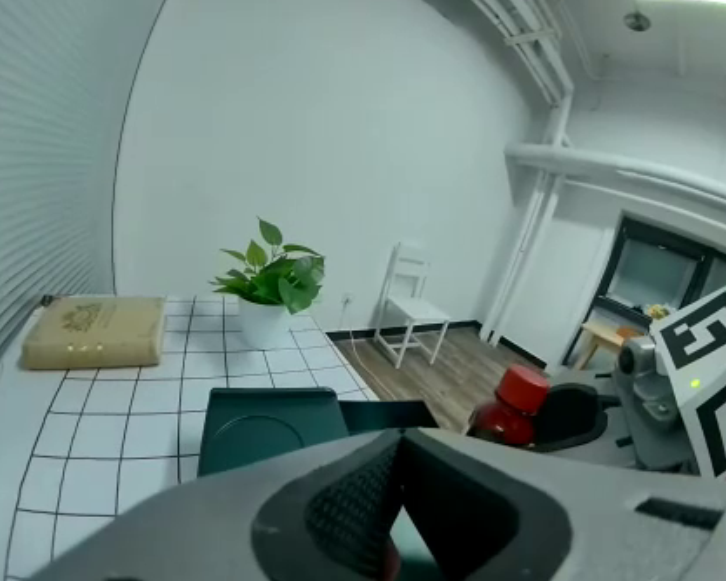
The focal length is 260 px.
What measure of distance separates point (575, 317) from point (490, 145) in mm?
1860

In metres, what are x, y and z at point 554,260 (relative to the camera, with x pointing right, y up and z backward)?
(1.939, 0.333, -2.270)

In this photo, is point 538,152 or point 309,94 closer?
point 309,94

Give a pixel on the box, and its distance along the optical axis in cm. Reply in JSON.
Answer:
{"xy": [268, 425], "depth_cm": 23.8}

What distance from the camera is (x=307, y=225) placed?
5.316 ft

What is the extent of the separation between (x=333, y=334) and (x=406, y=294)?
0.72 meters

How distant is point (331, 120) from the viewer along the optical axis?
143.0 cm

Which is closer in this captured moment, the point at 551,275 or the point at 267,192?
the point at 267,192

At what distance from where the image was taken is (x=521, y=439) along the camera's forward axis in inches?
5.18

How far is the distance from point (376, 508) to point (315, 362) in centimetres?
41.0

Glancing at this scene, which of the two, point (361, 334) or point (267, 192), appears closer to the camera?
point (267, 192)

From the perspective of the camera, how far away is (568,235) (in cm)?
215.2

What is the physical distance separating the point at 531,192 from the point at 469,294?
4.376 ft

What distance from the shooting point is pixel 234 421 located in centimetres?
23.0

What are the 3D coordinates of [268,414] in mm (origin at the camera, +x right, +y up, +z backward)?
(-98, -126, -249)

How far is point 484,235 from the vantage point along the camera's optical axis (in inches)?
98.92

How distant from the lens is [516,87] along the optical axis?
6.441ft

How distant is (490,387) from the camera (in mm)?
1894
